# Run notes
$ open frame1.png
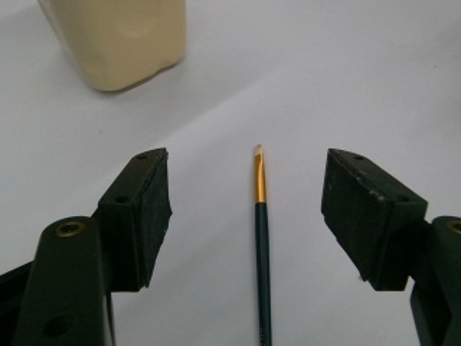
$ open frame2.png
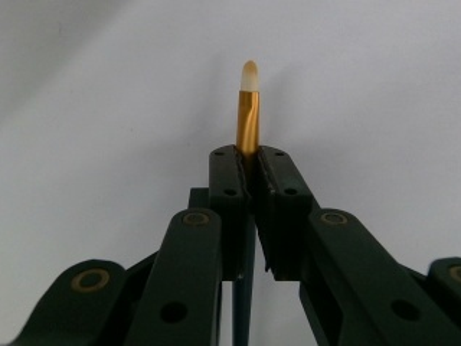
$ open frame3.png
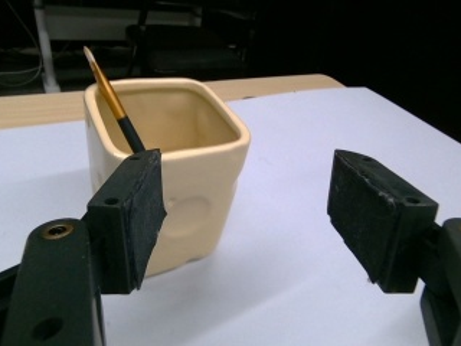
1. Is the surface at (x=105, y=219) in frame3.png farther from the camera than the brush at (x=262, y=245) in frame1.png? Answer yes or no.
no
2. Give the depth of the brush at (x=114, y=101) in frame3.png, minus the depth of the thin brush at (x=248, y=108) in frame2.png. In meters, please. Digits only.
0.074
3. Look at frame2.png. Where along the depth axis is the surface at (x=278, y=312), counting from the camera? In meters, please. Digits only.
0.147
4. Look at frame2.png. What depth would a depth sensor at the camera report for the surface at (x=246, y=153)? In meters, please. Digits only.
0.108
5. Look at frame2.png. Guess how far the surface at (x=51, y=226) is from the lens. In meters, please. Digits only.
0.131
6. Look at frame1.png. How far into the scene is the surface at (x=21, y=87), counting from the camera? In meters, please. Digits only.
0.227
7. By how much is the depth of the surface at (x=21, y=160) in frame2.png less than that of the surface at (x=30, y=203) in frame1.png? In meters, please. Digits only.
0.068
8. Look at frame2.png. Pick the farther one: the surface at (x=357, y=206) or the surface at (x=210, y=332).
surface at (x=357, y=206)
